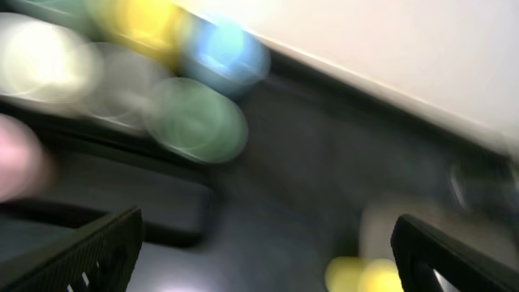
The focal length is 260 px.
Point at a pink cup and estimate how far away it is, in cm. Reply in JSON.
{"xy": [16, 158], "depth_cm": 27.1}
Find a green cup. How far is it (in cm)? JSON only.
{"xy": [195, 122], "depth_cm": 32.5}
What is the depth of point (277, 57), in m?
0.387
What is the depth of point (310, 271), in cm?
36.0
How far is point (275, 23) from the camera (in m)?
0.316
